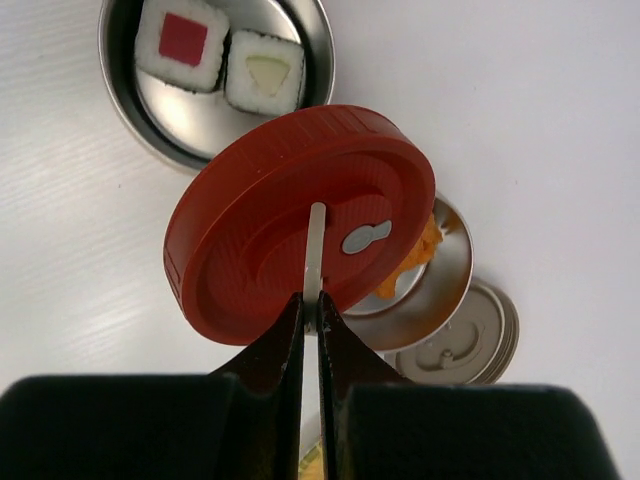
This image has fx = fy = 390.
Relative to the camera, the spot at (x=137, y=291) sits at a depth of 26 cm.
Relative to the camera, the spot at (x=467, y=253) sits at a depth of 25 cm.
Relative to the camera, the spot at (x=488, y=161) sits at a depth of 30 cm.
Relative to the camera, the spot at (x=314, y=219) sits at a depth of 14 cm.
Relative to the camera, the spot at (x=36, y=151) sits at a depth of 22 cm.
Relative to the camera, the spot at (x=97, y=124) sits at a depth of 22 cm.
